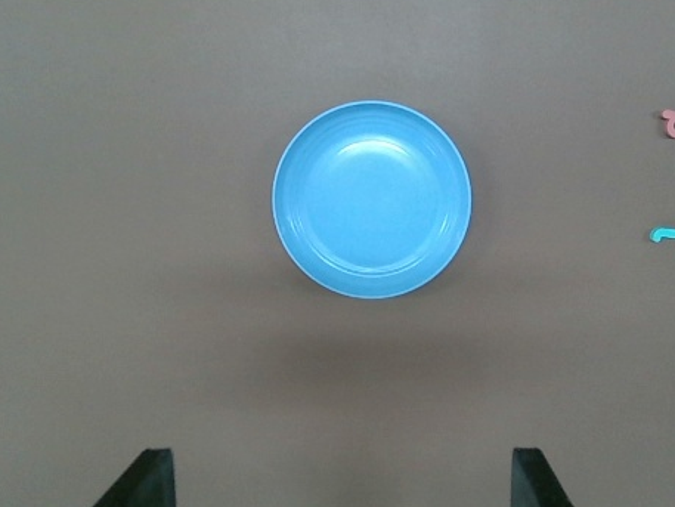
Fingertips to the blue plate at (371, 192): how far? about 17.2 in
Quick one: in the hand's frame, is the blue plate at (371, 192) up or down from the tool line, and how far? 3.0 in up
